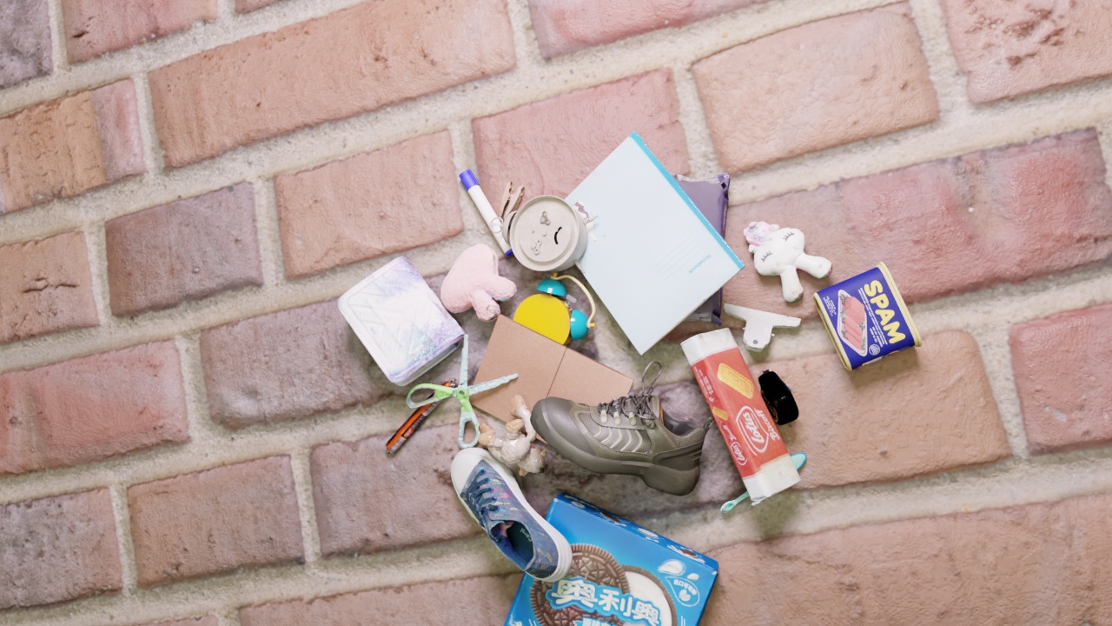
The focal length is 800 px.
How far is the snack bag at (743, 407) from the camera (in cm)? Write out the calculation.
Edges: (710, 331), (783, 490)
Real span ≈ 22.6 cm
Apparent span = √((783 - 710)² + (490 - 331)²) = 175 px
Distance from the camera = focal length × real span / apparent span = 800 × 22.6 / 175 = 103.3 cm
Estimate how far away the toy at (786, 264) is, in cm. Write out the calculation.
Edges: (743, 229), (803, 292)
Real span ≈ 11.5 cm
Apparent span = √((803 - 743)² + (292 - 229)²) = 87 px
Distance from the camera = focal length × real span / apparent span = 800 × 11.5 / 87 = 105.7 cm
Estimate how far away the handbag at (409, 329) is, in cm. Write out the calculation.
Edges: (367, 276), (432, 367)
Real span ≈ 16.4 cm
Apparent span = √((432 - 367)² + (367 - 276)²) = 112 px
Distance from the camera = focal length × real span / apparent span = 800 × 16.4 / 112 = 117.1 cm
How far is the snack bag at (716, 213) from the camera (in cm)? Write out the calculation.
Edges: (701, 179), (704, 322)
Real span ≈ 19.2 cm
Apparent span = √((704 - 701)² + (322 - 179)²) = 143 px
Distance from the camera = focal length × real span / apparent span = 800 × 19.2 / 143 = 107.4 cm
